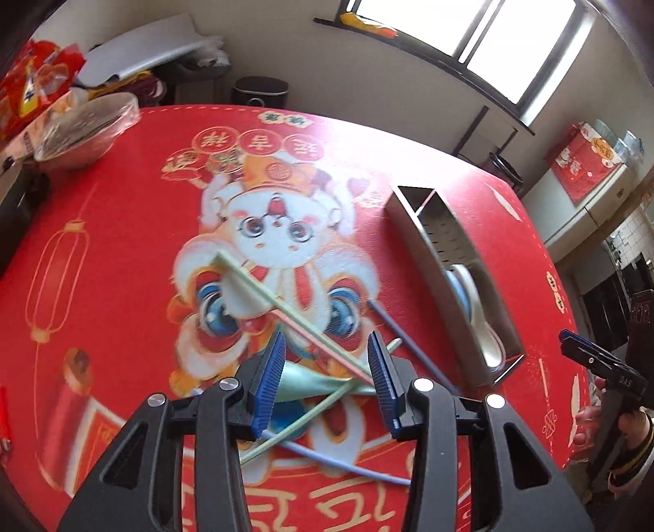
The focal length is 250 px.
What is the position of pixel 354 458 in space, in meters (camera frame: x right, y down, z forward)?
(0.026, 0.160, 0.172)

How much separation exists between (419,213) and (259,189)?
23.7 centimetres

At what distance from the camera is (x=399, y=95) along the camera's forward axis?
3.251 feet

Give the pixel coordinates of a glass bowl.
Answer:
(81,131)

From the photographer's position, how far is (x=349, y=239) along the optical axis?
0.957 ft

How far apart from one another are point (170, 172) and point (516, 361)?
49.9 cm

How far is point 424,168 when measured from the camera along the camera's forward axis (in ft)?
1.49

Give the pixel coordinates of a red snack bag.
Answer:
(33, 81)

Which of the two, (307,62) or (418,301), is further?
(307,62)

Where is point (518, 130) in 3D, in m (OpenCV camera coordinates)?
(1.279, -0.936, 1.090)

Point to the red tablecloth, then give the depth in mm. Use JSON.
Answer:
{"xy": [123, 245], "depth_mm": 204}

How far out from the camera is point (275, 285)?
23.6 centimetres

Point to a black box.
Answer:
[16, 204]

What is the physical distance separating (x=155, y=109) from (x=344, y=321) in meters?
0.53

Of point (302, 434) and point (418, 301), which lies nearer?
point (302, 434)

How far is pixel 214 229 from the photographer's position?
247 mm

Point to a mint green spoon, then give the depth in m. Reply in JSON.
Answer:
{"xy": [310, 381], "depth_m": 0.186}

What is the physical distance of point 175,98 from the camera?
645 mm

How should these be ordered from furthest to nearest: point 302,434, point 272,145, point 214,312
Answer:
point 272,145 > point 214,312 > point 302,434

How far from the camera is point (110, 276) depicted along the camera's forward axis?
184 millimetres

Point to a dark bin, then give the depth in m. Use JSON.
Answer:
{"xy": [261, 91], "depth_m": 0.754}

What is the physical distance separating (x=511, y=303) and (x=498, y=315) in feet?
0.34

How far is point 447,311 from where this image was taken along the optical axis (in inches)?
10.24
